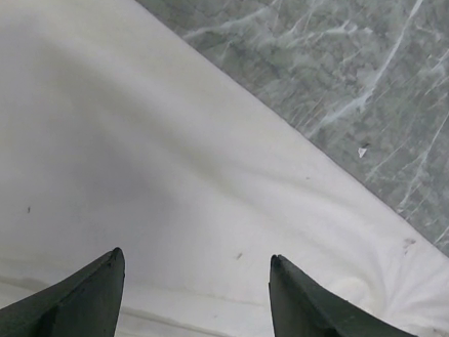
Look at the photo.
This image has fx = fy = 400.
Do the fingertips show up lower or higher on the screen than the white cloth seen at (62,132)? The fingertips are lower in the image.
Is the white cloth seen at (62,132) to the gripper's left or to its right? Hmm, left.
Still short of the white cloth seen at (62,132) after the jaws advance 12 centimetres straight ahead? no
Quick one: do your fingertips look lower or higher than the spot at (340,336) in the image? The fingertips are higher in the image.
